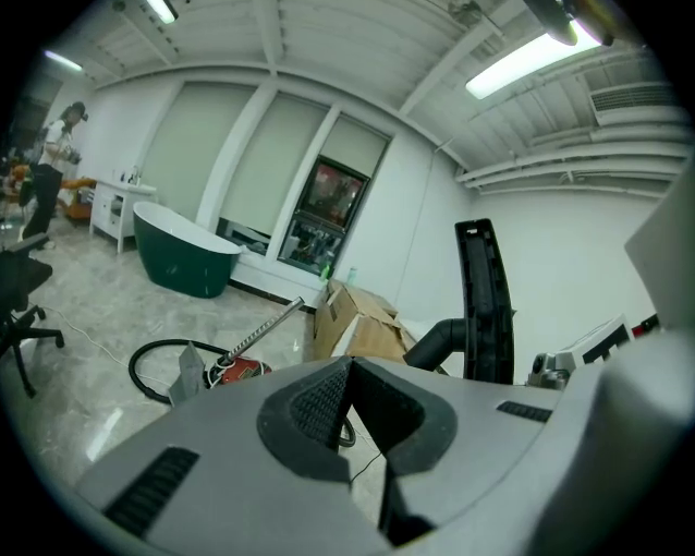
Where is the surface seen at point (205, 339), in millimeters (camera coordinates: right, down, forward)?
(-1009, 441, 924)

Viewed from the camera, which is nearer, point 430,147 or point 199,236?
point 199,236

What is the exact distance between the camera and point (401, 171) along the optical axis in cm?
175.1

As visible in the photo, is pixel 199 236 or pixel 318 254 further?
pixel 318 254

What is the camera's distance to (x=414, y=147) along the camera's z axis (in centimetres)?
170.1

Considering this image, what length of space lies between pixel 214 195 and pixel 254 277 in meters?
1.063

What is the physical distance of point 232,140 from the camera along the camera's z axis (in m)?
1.306

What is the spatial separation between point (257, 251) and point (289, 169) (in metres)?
1.104

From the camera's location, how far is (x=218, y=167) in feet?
4.472

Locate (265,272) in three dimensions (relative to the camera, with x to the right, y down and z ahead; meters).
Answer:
(-0.951, -0.067, 1.793)

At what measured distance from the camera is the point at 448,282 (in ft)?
7.127

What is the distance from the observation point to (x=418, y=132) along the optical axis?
5.427 ft

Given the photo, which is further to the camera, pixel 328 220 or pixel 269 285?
pixel 328 220

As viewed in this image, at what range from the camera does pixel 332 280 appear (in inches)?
71.16

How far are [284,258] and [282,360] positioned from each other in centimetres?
134.2

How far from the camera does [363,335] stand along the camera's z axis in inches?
35.09

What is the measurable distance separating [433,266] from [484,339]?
2.282m

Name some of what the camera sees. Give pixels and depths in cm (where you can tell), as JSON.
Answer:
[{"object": "green bathtub", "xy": [183, 255]}, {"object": "held nozzle", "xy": [483, 304], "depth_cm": 12.7}, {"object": "metal wand", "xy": [260, 333], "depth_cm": 48.9}]
